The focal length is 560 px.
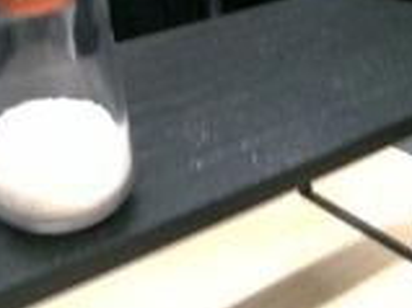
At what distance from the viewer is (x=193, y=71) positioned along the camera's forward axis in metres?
0.36

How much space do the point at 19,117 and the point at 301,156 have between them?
13.7cm

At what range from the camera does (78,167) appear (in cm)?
20.4

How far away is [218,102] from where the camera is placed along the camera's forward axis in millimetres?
326

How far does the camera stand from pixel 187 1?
8.983ft

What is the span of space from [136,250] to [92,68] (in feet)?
0.25

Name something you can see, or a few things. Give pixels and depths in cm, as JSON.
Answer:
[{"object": "jar", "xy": [47, 68], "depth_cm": 18.4}]

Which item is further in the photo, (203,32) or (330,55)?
(203,32)

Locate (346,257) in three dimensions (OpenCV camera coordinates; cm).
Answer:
(12.2, 9.2, 54.3)

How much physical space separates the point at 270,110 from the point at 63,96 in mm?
151

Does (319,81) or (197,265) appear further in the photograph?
(197,265)

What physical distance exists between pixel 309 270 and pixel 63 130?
0.38 metres

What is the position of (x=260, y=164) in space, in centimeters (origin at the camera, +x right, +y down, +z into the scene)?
(2.3, 0.4, 26.8)

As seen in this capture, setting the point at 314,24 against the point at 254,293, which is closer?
the point at 314,24

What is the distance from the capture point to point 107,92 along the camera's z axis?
0.675ft

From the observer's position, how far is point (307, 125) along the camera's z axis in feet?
0.98

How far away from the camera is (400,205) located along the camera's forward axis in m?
0.61

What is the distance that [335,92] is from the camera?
0.34 meters
